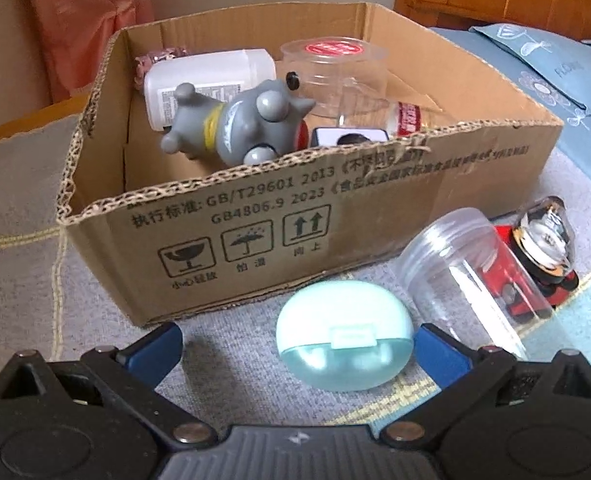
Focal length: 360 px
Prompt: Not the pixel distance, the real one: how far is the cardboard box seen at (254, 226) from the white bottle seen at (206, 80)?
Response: 12.0 centimetres

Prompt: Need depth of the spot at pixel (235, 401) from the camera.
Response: 14.1 centimetres

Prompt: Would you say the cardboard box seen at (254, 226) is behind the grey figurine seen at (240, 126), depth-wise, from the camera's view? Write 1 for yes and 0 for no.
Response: 0

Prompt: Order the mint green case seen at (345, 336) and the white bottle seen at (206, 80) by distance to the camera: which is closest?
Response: the mint green case

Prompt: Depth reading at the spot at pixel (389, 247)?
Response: 18.0 centimetres

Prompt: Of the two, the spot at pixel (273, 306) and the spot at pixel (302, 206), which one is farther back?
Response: the spot at pixel (273, 306)

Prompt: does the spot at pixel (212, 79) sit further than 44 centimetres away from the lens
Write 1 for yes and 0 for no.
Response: 0

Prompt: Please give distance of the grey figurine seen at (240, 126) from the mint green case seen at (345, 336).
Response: 10.7 centimetres

